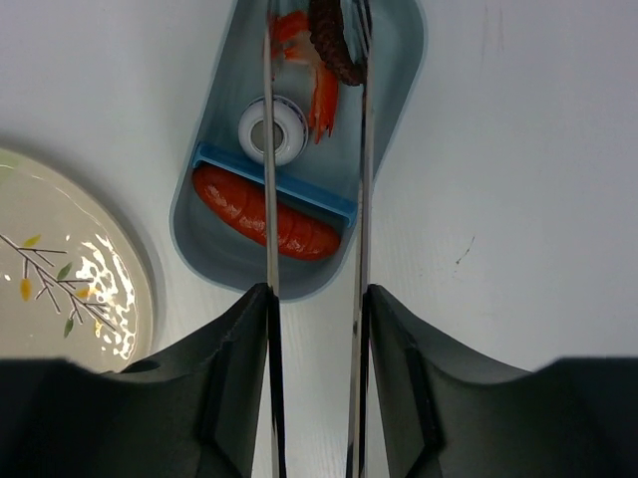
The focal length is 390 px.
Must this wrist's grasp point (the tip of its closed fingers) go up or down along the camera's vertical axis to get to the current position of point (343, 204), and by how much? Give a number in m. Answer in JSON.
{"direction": "up", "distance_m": 0.043}

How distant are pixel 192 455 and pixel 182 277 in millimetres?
209

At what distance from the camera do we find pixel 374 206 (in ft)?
0.870

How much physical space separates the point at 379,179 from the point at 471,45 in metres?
0.102

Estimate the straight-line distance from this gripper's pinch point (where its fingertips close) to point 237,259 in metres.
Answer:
0.116

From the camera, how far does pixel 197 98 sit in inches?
9.28

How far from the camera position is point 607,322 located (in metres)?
0.309

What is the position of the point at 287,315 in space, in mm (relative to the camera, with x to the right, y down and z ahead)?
(-25, 51, 277)

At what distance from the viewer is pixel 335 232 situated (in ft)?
0.787

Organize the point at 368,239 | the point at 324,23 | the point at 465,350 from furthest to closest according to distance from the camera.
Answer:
1. the point at 368,239
2. the point at 324,23
3. the point at 465,350

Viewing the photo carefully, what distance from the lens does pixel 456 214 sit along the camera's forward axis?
273mm

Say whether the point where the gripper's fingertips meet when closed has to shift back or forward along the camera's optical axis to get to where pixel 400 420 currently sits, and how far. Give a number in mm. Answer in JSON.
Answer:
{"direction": "back", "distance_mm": 57}

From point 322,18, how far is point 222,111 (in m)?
0.077

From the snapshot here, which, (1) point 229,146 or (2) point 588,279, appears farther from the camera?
(2) point 588,279

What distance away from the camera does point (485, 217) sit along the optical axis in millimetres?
276

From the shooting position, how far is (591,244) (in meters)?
0.290

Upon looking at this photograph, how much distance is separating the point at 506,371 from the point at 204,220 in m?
0.212

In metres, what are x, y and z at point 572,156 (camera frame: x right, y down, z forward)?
(0.175, -0.061, 0.271)

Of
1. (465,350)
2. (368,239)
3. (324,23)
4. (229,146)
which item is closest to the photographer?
(465,350)

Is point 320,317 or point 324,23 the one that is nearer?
point 324,23

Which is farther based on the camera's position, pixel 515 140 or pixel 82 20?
pixel 515 140

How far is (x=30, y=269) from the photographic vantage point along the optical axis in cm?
24.3

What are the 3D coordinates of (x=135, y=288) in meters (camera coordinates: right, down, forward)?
(-0.123, 0.029, 0.254)

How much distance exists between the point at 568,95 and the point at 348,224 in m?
0.175

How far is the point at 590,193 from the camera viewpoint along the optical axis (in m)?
0.280

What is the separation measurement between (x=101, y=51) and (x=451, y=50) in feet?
0.694

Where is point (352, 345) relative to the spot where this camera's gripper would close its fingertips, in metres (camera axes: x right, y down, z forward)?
(0.023, 0.056, 0.140)
